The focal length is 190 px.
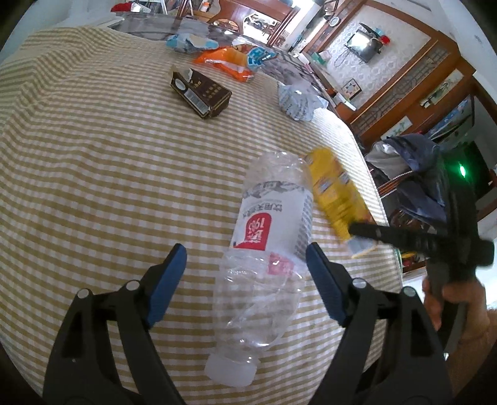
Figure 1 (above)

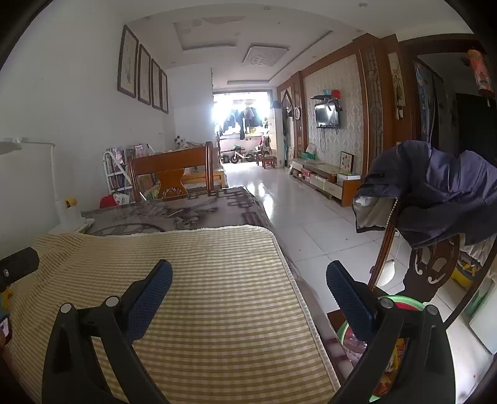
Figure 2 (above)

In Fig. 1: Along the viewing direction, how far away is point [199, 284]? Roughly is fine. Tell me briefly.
Estimated at 124 mm.
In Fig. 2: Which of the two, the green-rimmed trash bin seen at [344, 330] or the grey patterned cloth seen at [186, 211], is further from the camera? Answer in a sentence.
That would be the grey patterned cloth.
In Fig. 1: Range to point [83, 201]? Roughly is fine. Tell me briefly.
Estimated at 105 mm.
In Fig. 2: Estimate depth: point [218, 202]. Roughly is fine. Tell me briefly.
Approximately 678 mm.
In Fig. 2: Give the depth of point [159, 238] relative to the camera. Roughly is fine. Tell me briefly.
450 mm or so.
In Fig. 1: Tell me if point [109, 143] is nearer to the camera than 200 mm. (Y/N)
Y
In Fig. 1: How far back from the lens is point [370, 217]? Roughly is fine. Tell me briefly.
Roughly 170 mm from the viewpoint.
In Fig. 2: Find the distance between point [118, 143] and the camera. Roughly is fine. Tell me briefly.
1227 mm.
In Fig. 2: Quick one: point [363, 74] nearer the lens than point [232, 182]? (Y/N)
Y
